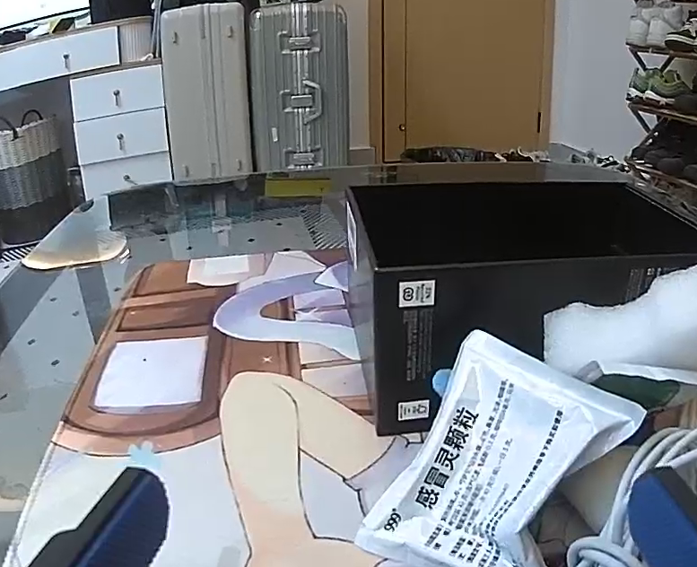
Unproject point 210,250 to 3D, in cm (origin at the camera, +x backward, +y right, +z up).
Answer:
(-43.2, -11.1, 2.7)

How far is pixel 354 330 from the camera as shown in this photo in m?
0.293

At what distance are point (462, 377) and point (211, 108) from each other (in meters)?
1.846

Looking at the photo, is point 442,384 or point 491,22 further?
point 491,22

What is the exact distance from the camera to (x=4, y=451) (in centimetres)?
21.1

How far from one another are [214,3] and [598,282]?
1906 mm

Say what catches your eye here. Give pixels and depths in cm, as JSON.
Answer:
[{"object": "open black box", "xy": [539, 272], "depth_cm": 19.7}, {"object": "white sachet pack", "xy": [494, 460], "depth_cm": 16.5}]

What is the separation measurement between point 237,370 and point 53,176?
1991mm

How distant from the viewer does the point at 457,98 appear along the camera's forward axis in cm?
250.3

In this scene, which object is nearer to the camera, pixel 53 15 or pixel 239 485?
pixel 239 485

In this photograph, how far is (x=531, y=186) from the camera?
304 millimetres

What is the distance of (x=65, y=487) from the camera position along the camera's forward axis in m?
0.192

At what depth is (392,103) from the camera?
245.3cm

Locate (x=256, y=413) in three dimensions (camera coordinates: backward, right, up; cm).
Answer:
(-23.8, -4.2, -5.7)

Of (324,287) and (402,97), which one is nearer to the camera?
(324,287)

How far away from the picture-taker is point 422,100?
2.477 m

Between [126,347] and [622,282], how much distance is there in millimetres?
254

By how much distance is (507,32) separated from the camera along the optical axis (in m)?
2.402
